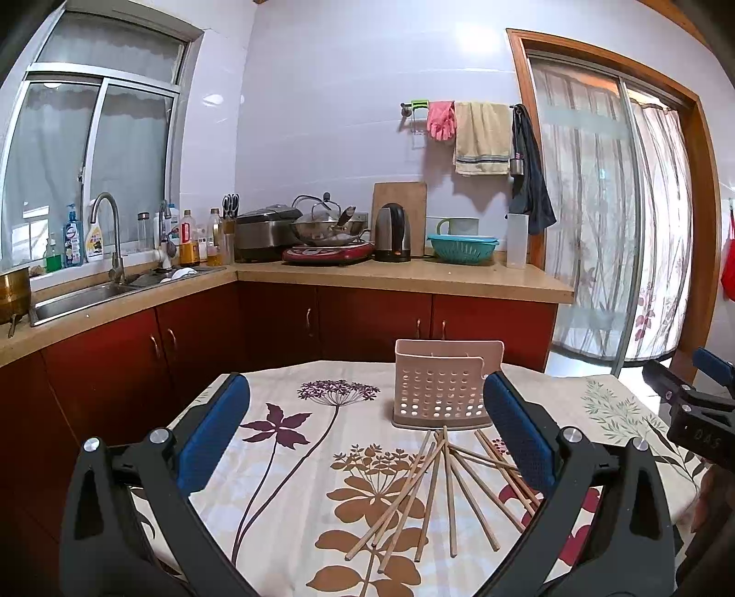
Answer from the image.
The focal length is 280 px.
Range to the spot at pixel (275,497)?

Roughly 29.8 cm.

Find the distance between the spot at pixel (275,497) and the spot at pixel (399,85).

Somewhere around 162.1 cm.

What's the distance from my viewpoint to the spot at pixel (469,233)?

107.3 cm.

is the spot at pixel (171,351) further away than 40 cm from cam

Yep

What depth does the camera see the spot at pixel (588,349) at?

The depth is 127.7 cm.

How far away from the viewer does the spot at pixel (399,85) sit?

Roughly 114.5 cm from the viewpoint.

